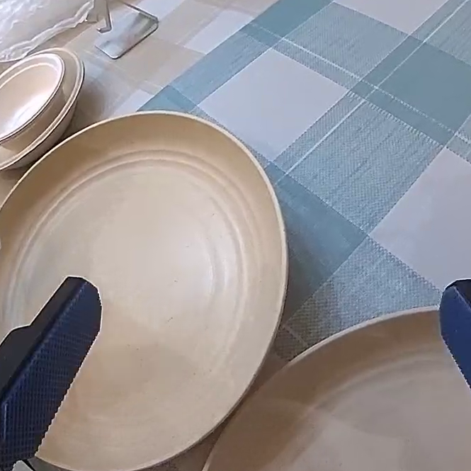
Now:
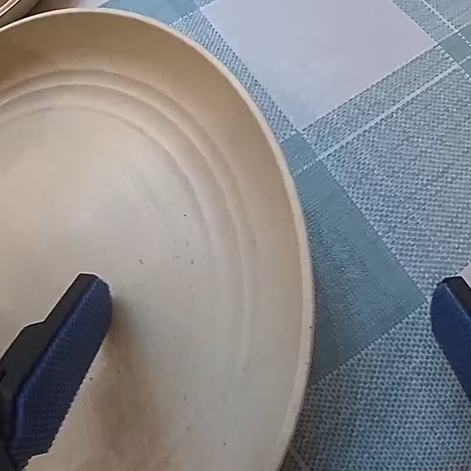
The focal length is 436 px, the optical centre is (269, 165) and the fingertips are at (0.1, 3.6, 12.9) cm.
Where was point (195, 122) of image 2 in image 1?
[214, 166]
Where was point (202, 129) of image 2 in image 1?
[218, 169]
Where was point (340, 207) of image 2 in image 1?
[302, 197]
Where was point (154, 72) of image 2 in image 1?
[183, 144]
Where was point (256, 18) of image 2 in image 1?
[234, 104]
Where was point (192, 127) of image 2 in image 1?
[212, 170]
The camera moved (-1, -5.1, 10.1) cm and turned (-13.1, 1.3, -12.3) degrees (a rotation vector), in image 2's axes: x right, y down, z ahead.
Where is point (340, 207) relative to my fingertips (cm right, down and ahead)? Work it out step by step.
Match in image 1: (302, 197)
Lens distortion: small
Without the rotation = (302, 197) rotated by (13.1, -1.3, 12.3) degrees = (295, 103)
Disparity in y = 103 - 207 = -104 px
Pixels from centre = 103 - 165 = -62 px
Depth = (focal length · move down - pixels from centre · move ahead) / disparity = (436 · (-5.1) - (-62) · 10.1) / (-104) = (-2223.6 - (-626.2)) / (-104) = -1597.4 / (-104) = 15.4 cm
Right of the camera = (x - centre x) · depth / focal length = (340 - 269) · 15.4 / 436 = 2.5 cm
Down from the camera = (y - centre y) · depth / focal length = (207 - 165) · 15.4 / 436 = 1.5 cm
Offset = (right, down, depth) - fingertips = (2.5, 1.5, 15.4) - (0.1, 3.6, 12.9) = (2.4, -2.1, 2.5) cm
Between the fingers? no
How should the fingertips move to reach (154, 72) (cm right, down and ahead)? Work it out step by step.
Match in image 1: (183, 144)
Lens distortion: small
Without the rotation = (183, 144) rotated by (13.1, -1.3, 12.3) degrees = (187, 21)
Disparity in y = 21 - 72 = -51 px
Pixels from centre = 21 - 165 = -144 px
Depth = (focal length · move down - pixels from centre · move ahead) / disparity = (436 · (-5.1) - (-144) · 10.1) / (-51) = (-2223.6 - (-1454.4)) / (-51) = -769.2 / (-51) = 15.1 cm
Right of the camera ≈ -4.2 cm
Down from the camera ≈ -3.4 cm
Offset = (right, down, depth) - fingertips = (-4.2, -3.4, 15.1) - (0.1, 3.6, 12.9) = (-4.3, -7.0, 2.2) cm
Between the fingers? no
